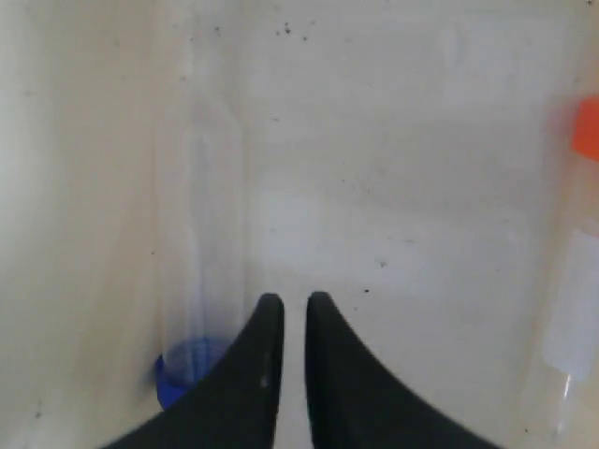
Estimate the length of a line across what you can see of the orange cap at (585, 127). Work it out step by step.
Actual span ≈ 1.5 cm
Endpoints: (585, 99), (585, 156)
Span in pixels = 156 - 99 = 57 px
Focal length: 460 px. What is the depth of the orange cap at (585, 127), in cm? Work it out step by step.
Distance = focal length · actual span / span in pixels = 460 · 1.5 / 57 = 12.1 cm
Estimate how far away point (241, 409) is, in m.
0.07
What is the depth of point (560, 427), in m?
0.16
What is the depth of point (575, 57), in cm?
12.6
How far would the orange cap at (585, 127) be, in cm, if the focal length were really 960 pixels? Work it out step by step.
Distance = focal length · actual span / span in pixels = 960 · 1.5 / 57 = 25.3 cm
